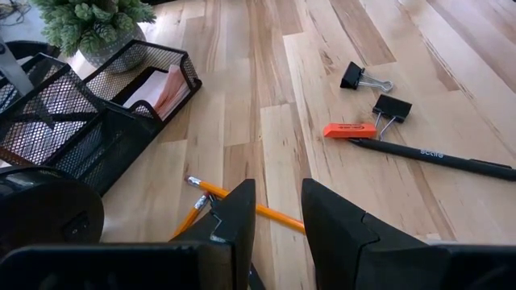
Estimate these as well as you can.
Question: Is the orange eraser inside a full-height crop that spans from the image's right edge to the gripper?
Answer: yes

Question: I want to add a text label beside the orange eraser on its side away from the gripper. Should it go to the right or left of the orange eraser?
Answer: right

